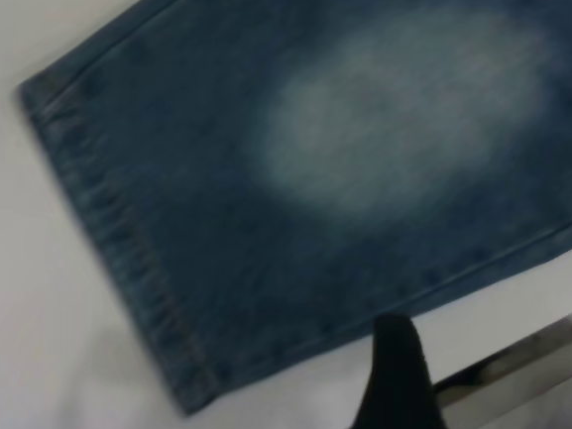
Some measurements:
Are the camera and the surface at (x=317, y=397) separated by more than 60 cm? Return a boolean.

False

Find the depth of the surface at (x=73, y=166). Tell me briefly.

About 25.5 cm from the camera.

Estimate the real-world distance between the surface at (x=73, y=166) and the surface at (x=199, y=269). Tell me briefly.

roughly 6.7 cm

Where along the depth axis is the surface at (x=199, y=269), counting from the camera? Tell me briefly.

The camera is 26.4 cm from the surface at (x=199, y=269).

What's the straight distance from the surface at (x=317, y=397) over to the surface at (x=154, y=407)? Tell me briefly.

It's about 7.5 cm.

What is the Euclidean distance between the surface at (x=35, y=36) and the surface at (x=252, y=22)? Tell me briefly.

Roughly 8.5 cm in a straight line.

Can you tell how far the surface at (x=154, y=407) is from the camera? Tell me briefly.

Somewhere near 26.9 cm.

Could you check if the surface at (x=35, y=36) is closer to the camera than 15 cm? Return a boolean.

False

